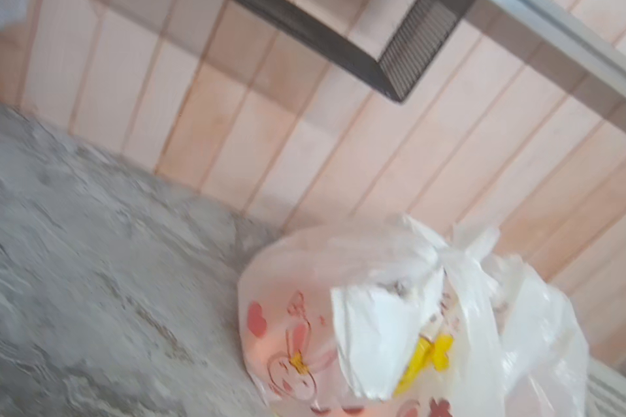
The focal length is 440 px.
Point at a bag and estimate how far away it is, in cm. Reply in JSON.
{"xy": [383, 365], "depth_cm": 28.0}
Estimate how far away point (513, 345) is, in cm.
38.6
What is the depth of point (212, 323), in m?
0.444
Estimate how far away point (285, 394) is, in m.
0.394
